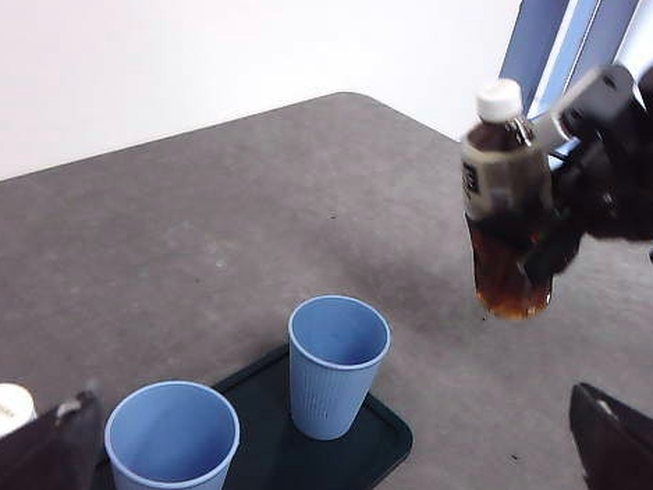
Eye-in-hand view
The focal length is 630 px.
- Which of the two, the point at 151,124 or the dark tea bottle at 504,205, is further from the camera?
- The point at 151,124.
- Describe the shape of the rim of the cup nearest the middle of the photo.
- The rim of the cup is round.
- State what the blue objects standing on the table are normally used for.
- They are normally used for holding drinks.
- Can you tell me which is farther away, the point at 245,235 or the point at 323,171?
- The point at 323,171.
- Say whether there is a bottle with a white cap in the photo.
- Yes, there is a bottle with a white cap.
